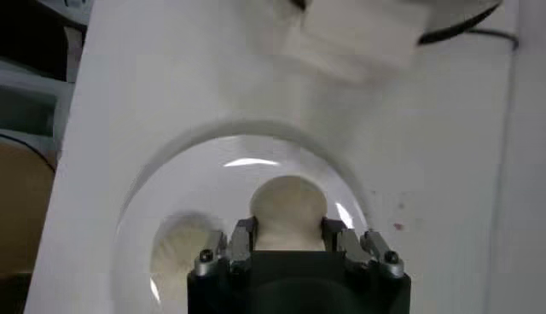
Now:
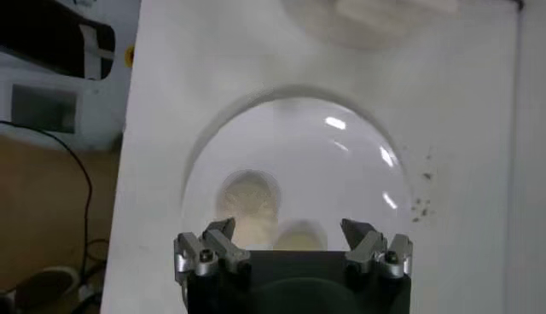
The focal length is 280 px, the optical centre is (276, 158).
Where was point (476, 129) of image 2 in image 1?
[457, 177]
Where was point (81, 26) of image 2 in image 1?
[66, 28]
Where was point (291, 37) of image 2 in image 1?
[254, 65]
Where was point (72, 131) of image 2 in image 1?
[49, 135]
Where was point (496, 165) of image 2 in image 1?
[477, 220]
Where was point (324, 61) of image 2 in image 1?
[289, 93]
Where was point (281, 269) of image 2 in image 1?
on the gripper
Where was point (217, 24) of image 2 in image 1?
[172, 47]
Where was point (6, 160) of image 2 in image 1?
out of view
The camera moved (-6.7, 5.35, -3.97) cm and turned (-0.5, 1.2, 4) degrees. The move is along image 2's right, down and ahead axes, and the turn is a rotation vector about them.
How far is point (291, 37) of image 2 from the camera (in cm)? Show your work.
In image 1: (254, 65)
Lens distortion: small
Corrected for the turn = (254, 65) rotated by (0.5, -1.2, -4) degrees = (241, 64)
Disparity in x = 241 - 291 = -50 px
Pixels from centre = 241 - 276 = -35 px
Depth = (focal length * move right - pixels from centre * move ahead) / disparity = (280 * (-6.7) - (-35) * (-3.97)) / (-50) = (-1876 - 138.95) / (-50) = -2014.95 / (-50) = 40.3 cm
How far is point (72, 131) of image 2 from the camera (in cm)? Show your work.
In image 1: (49, 135)
Lens distortion: small
Corrected for the turn = (49, 135) rotated by (0.5, -1.2, -4) degrees = (38, 149)
Disparity in x = 38 - 72 = -34 px
Pixels from centre = 38 - 276 = -238 px
Depth = (focal length * move right - pixels from centre * move ahead) / disparity = (280 * (-6.7) - (-238) * (-3.97)) / (-34) = (-1876 - 944.86) / (-34) = -2820.86 / (-34) = 83.0 cm
